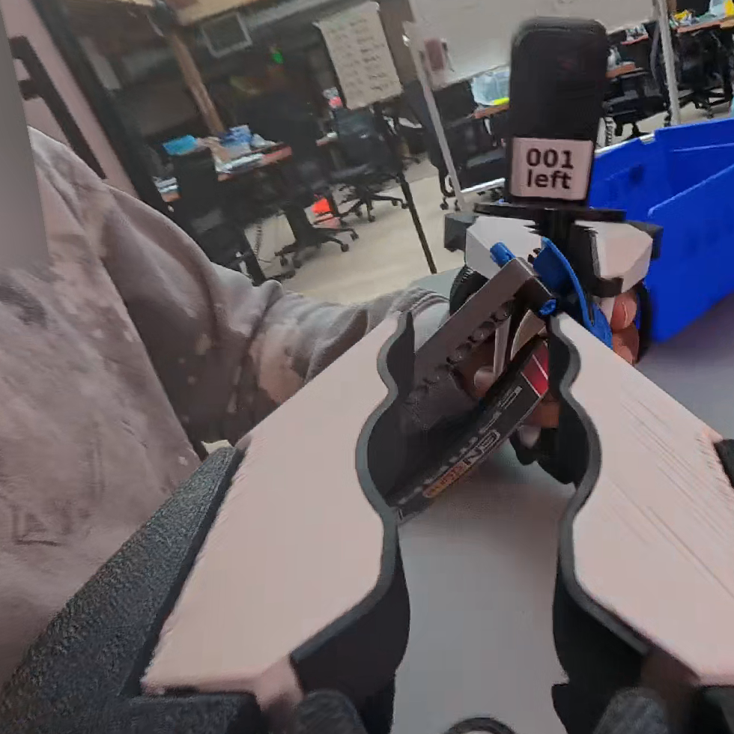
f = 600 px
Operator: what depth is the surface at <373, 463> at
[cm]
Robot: The surface at <373, 463> sits about 10 centimetres away.
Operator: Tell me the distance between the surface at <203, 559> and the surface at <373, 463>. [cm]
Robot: About 3 centimetres, straight-line.
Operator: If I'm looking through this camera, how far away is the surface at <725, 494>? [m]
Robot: About 0.08 metres from the camera.
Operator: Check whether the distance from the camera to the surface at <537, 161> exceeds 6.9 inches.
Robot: Yes
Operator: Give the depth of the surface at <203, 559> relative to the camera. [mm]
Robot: 80 millimetres from the camera.
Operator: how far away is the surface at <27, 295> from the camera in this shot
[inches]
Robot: It's about 12 inches away.
